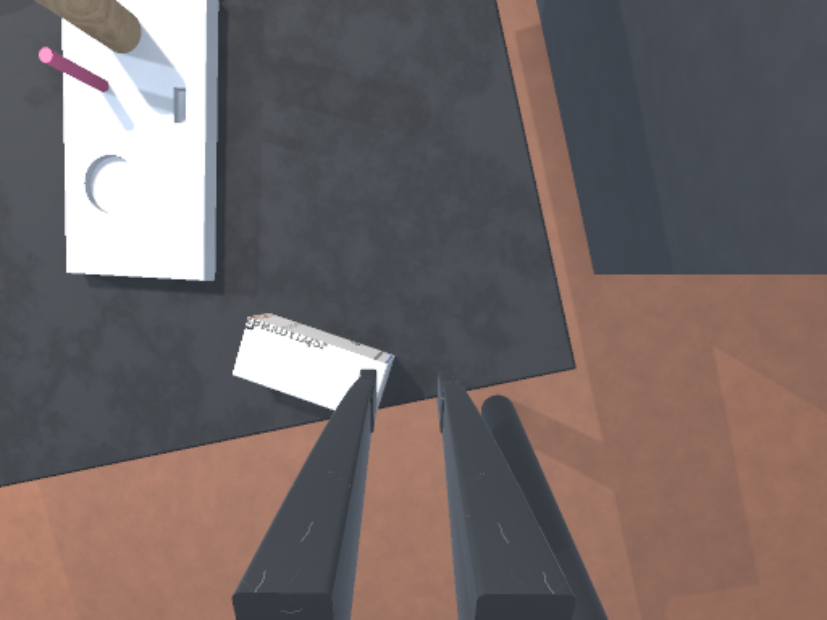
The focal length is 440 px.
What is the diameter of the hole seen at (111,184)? About 1.4 inches
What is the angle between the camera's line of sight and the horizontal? About 83 deg
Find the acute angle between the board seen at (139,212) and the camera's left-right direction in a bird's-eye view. About 87 deg
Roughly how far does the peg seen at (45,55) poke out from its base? About 1.5 inches
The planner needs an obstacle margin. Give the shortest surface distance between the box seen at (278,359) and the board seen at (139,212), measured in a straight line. About 1.6 inches
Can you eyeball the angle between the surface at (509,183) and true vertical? About 90 deg
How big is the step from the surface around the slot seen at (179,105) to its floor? About 0.2 inches
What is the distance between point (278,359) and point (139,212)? About 5.0 inches
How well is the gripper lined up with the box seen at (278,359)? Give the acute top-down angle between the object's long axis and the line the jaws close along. About 17 deg
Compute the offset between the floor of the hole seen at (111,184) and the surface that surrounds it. About 0.2 inches
